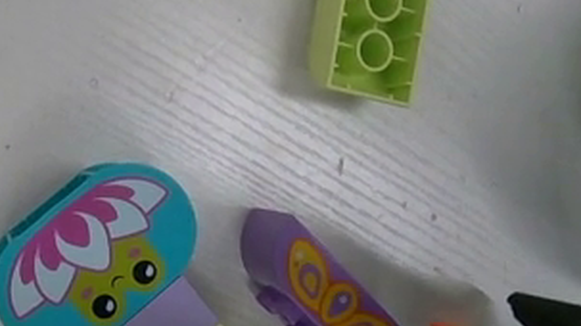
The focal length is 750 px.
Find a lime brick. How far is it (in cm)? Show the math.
Location: (378, 20)
Edge pixels: (315, 12), (423, 29)
Apparent size = sqrt((423 - 315)^2 + (29 - 12)^2) = 109 px
True size ≈ 3.6 cm
Distance = focal length * true size / apparent size = 750 * 3.6 / 109 = 24.8 cm
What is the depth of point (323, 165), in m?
0.26
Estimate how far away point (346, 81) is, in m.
0.25
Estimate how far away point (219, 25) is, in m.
0.24
